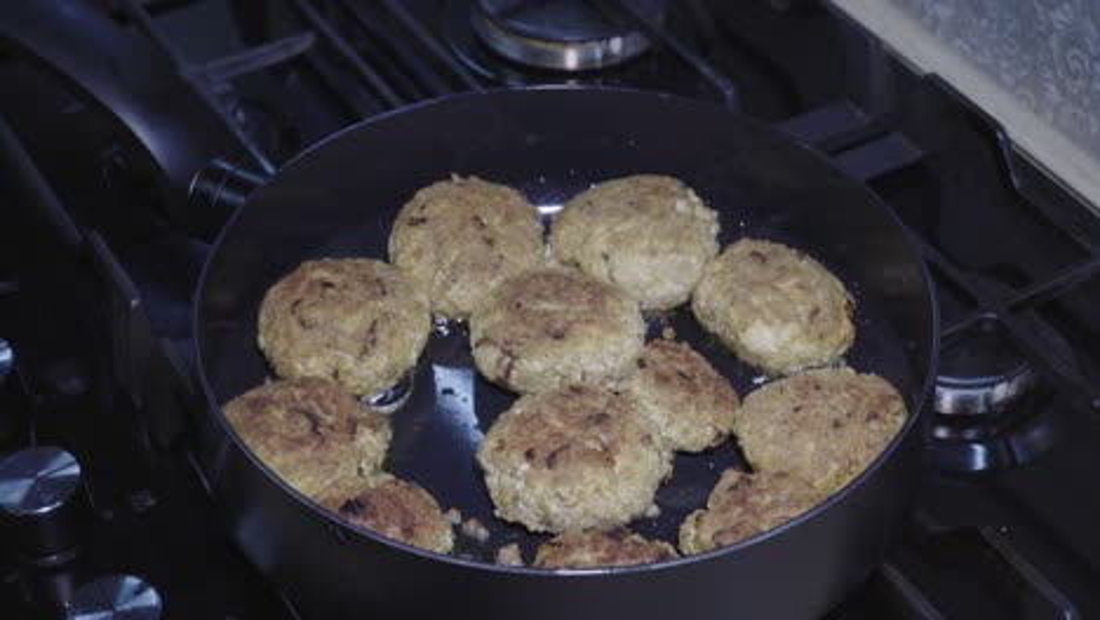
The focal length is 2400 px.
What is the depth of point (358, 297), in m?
0.984
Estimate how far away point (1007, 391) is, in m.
0.971
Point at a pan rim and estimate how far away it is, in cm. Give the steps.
Location: (586, 571)
Edge pixels: (191, 325), (938, 360)
Apparent size = sqrt((938 - 191)^2 + (360 - 325)^2) = 748 px
True size ≈ 26.8 cm
Distance from the camera = focal length * true size / apparent size = 2400 * 26.8 / 748 = 86.0 cm
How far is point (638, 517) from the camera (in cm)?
92.7
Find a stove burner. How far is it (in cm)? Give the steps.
Location: (990, 405)
Edge pixels: (981, 322), (997, 468)
Apparent size = sqrt((997 - 981)^2 + (468 - 322)^2) = 147 px
True size ≈ 5.9 cm
Distance from the camera = focal length * true size / apparent size = 2400 * 5.9 / 147 = 96.3 cm
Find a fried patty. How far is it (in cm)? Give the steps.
Location: (572, 461)
Edge pixels: (480, 463), (671, 459)
Apparent size = sqrt((671 - 480)^2 + (463 - 459)^2) = 191 px
True size ≈ 7.3 cm
Distance from the camera = focal length * true size / apparent size = 2400 * 7.3 / 191 = 91.7 cm
